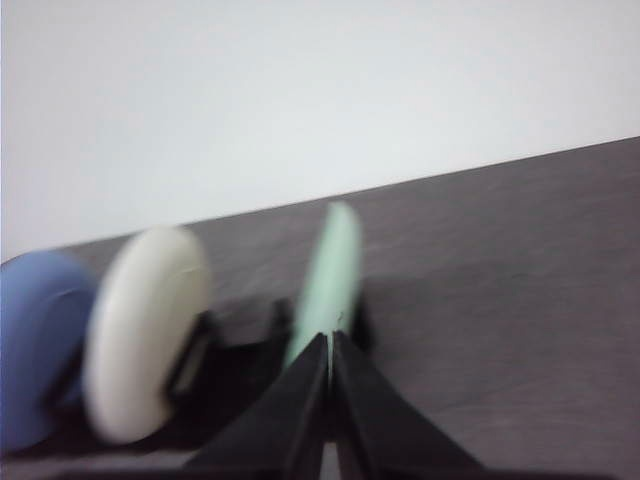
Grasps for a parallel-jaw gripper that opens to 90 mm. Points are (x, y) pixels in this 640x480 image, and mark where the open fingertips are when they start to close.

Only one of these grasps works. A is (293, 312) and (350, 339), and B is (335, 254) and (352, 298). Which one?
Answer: A

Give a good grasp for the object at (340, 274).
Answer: [[307, 276], [370, 314]]

